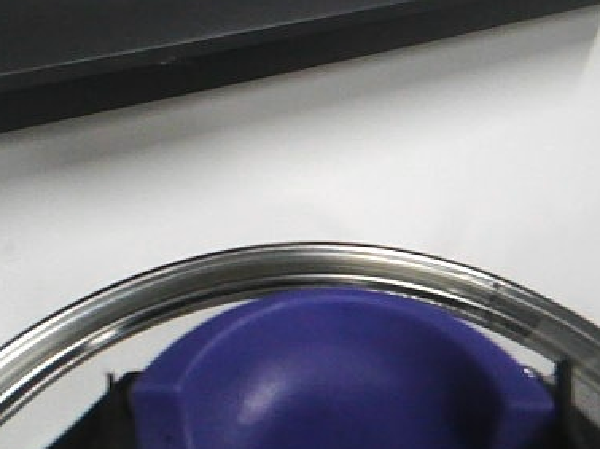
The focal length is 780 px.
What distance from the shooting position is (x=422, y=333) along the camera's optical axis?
0.114 m

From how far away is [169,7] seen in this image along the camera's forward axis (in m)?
0.289

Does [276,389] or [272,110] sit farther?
[272,110]

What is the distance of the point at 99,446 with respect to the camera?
0.088 metres

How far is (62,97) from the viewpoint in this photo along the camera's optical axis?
273mm

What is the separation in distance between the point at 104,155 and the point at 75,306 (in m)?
0.189

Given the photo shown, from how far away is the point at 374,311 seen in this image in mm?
116

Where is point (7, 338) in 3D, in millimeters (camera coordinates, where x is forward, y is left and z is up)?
(367, 132, -51)

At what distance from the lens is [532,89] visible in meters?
0.469

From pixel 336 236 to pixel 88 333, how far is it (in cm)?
27.3

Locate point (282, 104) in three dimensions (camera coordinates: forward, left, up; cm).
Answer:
(38.9, 0.9, 6.0)

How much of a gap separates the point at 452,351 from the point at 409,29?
24.5 centimetres

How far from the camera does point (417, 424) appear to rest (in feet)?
0.361

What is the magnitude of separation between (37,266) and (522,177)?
0.296 m

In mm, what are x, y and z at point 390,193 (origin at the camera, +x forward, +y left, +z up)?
(446, -52, 18)

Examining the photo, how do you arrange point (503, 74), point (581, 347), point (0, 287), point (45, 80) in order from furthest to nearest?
point (503, 74) > point (0, 287) > point (45, 80) > point (581, 347)

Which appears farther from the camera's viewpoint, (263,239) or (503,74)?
(503,74)

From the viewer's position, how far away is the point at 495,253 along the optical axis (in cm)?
50.9

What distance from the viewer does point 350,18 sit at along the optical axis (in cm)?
31.4

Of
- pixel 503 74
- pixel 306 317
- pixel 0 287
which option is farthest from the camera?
pixel 503 74

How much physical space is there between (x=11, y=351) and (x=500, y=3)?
26.7 centimetres

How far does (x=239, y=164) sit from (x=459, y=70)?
14.0 cm

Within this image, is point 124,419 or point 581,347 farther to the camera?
point 581,347
